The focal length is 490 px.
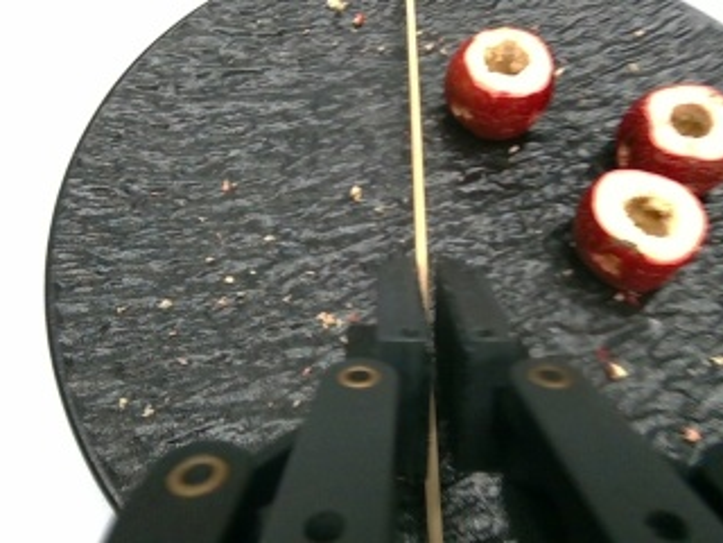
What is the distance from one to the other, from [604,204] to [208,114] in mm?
107

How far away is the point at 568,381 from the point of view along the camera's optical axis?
2.64 inches

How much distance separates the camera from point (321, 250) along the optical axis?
0.13m

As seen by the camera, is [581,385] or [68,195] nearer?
[581,385]

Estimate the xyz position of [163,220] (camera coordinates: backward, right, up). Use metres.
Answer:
(-0.122, -0.048, 0.012)

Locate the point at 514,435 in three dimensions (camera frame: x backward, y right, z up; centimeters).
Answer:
(-6.8, 2.1, -2.3)

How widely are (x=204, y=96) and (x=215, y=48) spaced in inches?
0.68

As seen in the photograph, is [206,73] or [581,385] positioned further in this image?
[206,73]

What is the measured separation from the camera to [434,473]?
8.6 centimetres

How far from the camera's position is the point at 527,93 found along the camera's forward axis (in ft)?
0.43

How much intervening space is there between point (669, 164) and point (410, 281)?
3.19 inches

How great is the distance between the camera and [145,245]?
0.12m

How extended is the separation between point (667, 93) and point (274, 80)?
0.360 ft

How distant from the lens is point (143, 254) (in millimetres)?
116

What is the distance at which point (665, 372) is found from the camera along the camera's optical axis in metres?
0.11

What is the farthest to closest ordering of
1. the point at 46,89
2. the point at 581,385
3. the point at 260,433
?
1. the point at 46,89
2. the point at 260,433
3. the point at 581,385

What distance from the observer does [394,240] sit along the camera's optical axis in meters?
0.13

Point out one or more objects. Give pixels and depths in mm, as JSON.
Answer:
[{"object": "round black plate", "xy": [190, 227], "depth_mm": 123}, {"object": "thin wooden skewer", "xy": [416, 145], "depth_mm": 140}]
